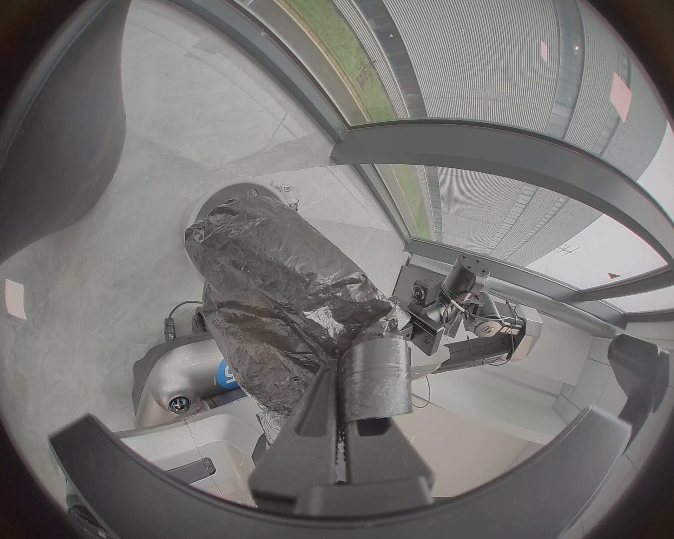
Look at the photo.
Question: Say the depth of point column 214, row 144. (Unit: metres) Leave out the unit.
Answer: 0.360

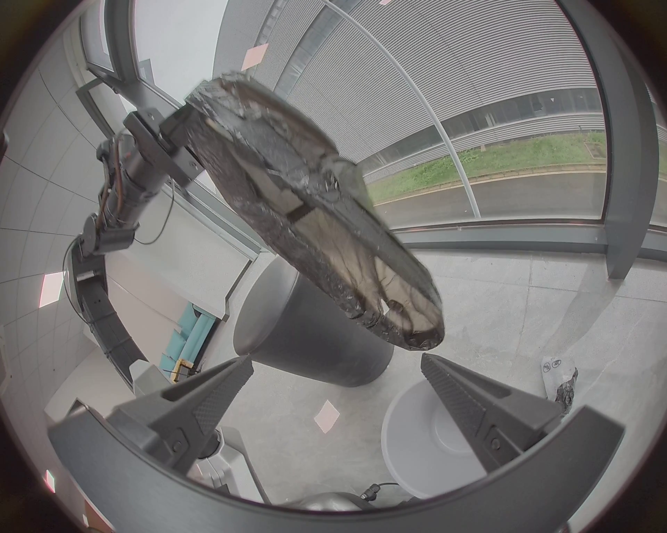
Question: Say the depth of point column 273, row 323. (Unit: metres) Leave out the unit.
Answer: 0.341

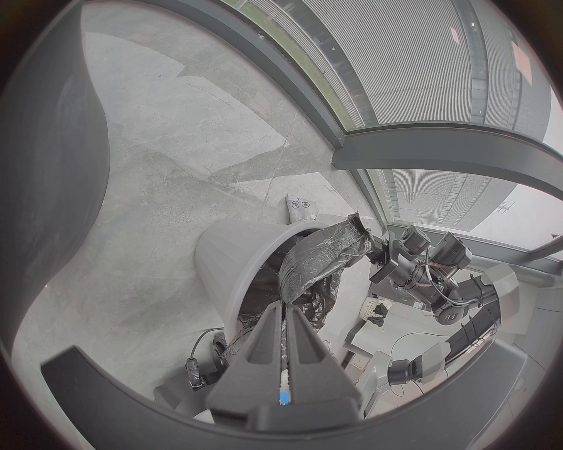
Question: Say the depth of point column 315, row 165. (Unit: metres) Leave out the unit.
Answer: 0.525

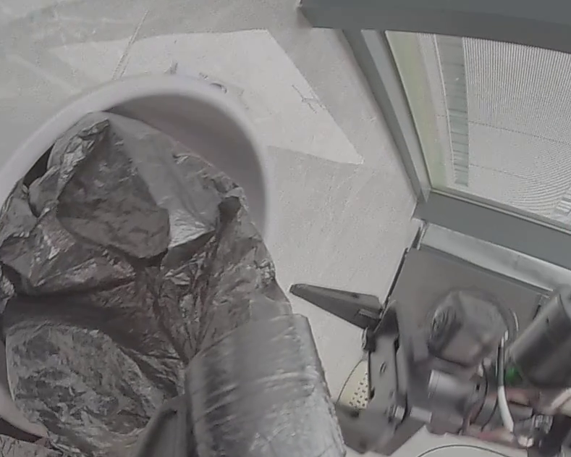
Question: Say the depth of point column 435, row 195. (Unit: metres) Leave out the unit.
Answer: 1.758

